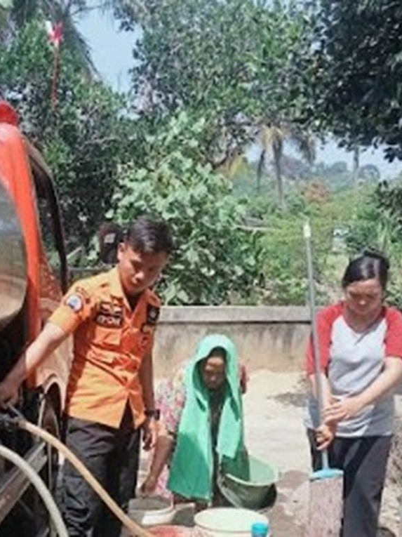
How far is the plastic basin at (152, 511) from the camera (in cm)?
460.5
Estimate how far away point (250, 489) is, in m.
4.918
